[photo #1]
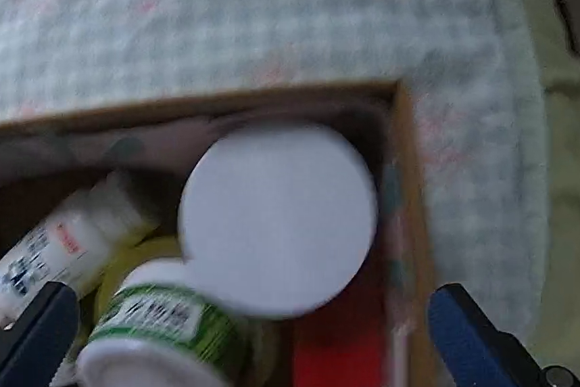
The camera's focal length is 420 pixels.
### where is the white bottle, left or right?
left

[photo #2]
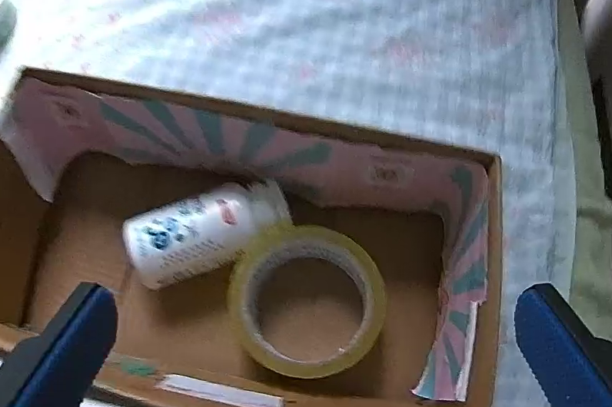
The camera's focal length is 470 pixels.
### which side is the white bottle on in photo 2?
left

